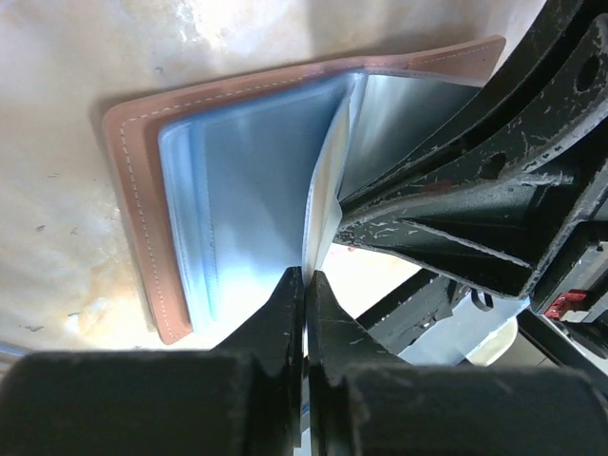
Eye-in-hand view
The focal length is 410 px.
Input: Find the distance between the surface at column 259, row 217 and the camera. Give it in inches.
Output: 6.1 inches
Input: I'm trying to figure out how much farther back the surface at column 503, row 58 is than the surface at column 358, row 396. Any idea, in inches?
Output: 6.3 inches
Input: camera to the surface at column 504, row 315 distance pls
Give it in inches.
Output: 29.5 inches
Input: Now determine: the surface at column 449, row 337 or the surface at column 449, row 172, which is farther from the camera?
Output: the surface at column 449, row 337
